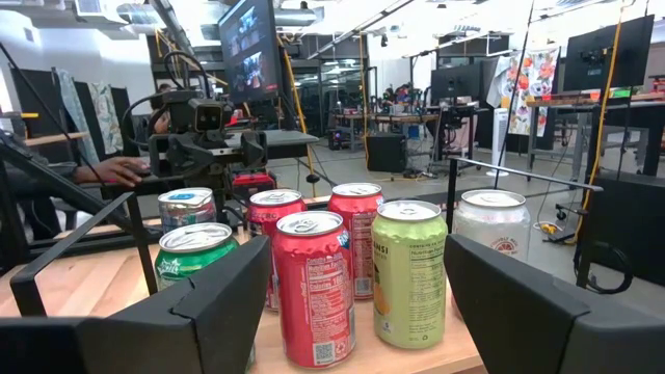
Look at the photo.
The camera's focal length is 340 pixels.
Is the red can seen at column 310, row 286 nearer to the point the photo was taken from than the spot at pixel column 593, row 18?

Yes.

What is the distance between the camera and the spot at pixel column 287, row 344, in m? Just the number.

0.283

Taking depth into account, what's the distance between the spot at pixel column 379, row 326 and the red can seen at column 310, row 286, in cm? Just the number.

9.4

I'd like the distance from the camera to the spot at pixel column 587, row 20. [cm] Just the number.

444.5

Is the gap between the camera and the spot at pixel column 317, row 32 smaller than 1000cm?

Yes.

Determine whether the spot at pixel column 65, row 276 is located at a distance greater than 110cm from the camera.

No.

